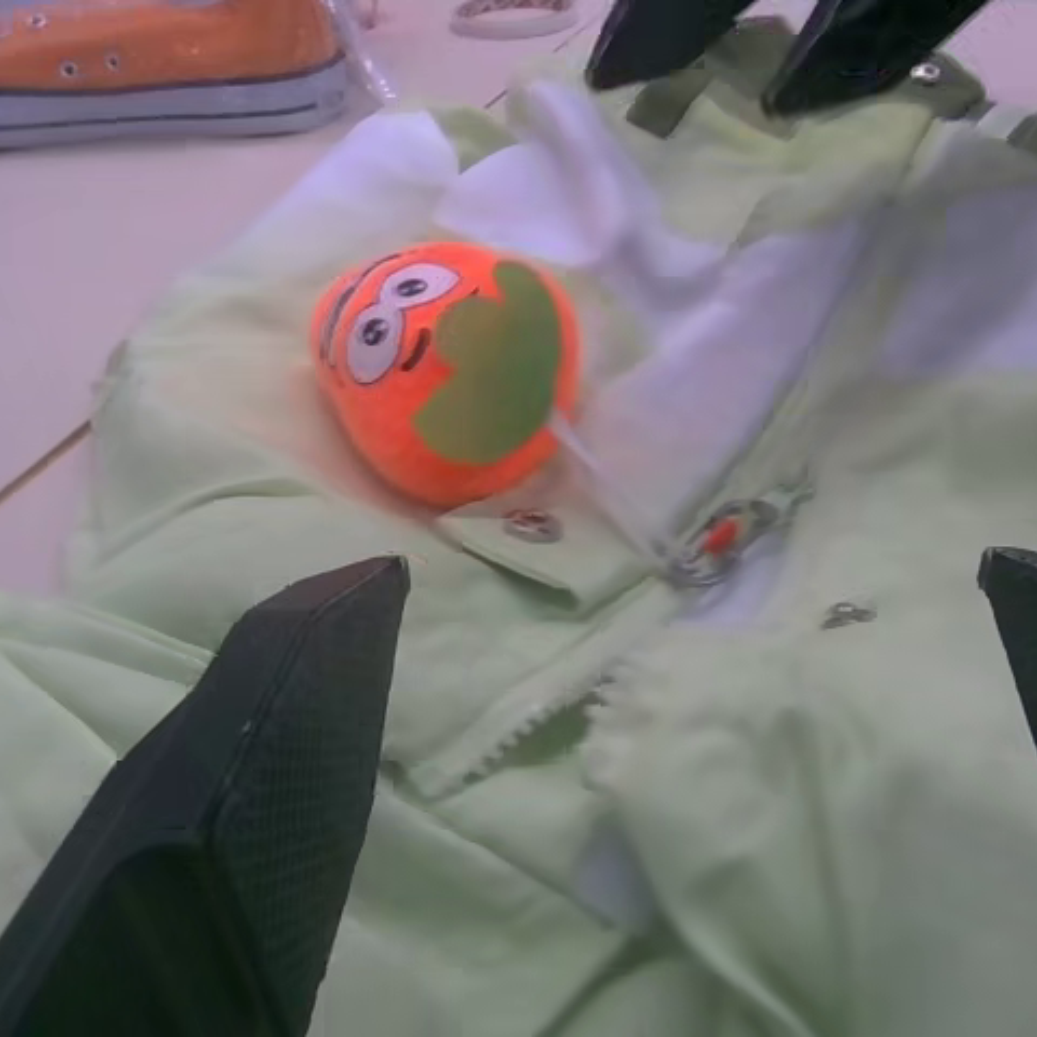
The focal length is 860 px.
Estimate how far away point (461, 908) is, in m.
0.12
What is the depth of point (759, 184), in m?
0.28
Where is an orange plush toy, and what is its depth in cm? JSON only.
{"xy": [443, 344], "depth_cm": 18.9}
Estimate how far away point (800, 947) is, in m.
0.11
